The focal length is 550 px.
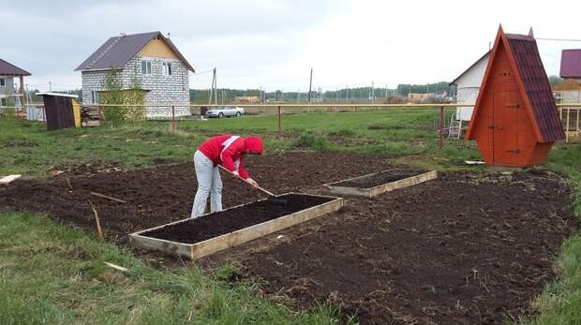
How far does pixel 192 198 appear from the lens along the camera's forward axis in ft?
28.1

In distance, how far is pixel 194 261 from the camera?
17.0 ft

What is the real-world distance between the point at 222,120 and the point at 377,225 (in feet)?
103

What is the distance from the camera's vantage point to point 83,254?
17.3 ft

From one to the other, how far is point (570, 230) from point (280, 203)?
3.56 m

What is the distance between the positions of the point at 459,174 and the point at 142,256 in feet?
24.1

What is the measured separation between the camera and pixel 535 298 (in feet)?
13.5

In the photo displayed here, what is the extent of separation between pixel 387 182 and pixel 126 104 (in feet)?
60.6

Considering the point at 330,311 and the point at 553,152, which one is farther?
the point at 553,152

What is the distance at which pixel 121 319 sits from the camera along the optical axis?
3.64m

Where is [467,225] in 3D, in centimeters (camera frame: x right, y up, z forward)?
(213, -76, 658)

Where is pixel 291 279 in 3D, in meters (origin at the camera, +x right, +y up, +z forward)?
(0.01, -0.99, 4.60)

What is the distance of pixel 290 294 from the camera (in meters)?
4.25

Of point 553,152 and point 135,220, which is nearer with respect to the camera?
point 135,220

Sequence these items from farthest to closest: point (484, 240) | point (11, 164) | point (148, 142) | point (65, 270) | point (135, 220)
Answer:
1. point (148, 142)
2. point (11, 164)
3. point (135, 220)
4. point (484, 240)
5. point (65, 270)

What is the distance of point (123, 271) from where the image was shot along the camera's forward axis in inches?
187

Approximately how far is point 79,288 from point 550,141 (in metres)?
9.84

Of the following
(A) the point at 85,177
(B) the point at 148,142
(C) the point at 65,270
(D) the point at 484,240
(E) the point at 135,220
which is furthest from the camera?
(B) the point at 148,142

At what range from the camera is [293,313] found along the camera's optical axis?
152 inches

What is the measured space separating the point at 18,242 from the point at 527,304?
16.0 ft

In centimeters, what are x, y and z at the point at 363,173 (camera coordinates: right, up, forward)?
(148, -23, 1113)

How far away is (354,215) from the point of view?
23.6 feet

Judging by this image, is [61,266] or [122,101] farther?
[122,101]
